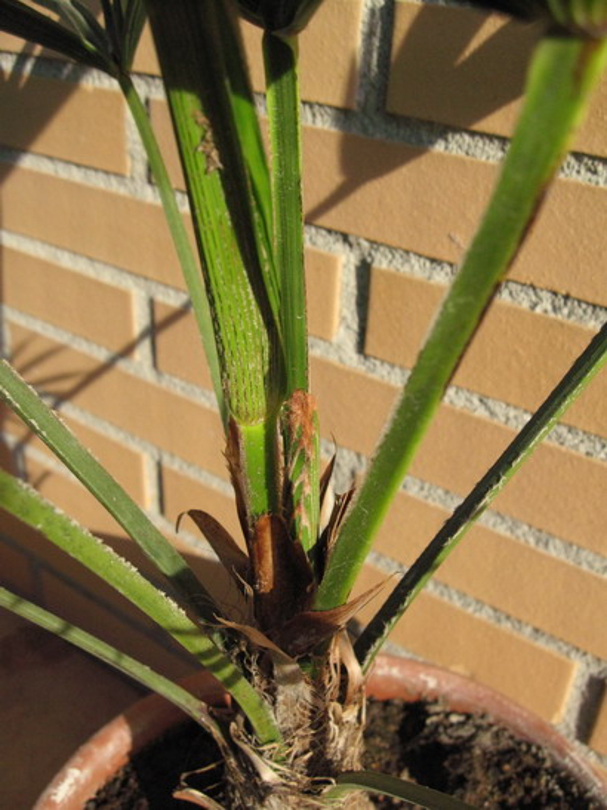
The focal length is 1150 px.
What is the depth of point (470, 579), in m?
0.801
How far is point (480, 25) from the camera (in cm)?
62.1
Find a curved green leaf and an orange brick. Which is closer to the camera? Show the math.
Curved green leaf: at (393, 790), depth ≈ 53.4 cm
Orange brick: at (481, 652), depth ≈ 82.7 cm
Compare the depths: 53.4 < 82.7
Closer to the camera: curved green leaf
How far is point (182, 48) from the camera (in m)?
0.405
